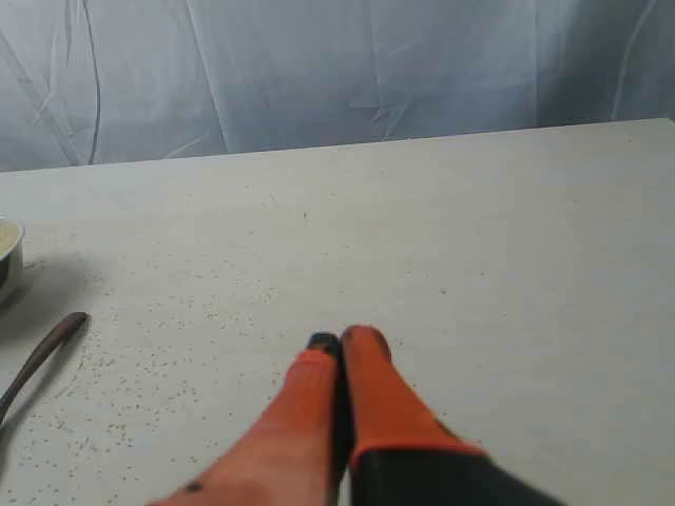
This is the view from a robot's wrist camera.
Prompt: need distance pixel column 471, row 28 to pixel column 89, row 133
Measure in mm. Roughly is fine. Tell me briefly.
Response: Around 598 millimeters.

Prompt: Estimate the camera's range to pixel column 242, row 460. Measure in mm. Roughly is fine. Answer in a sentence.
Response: Its depth is about 70 millimeters.

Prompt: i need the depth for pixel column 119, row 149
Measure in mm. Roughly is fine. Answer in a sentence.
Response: It's 840 millimeters away.

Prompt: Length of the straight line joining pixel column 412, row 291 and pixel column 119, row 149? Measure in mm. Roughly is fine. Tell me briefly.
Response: Estimated: 615 millimeters.

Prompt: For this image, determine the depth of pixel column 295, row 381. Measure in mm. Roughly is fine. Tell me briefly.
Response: Roughly 93 millimeters.

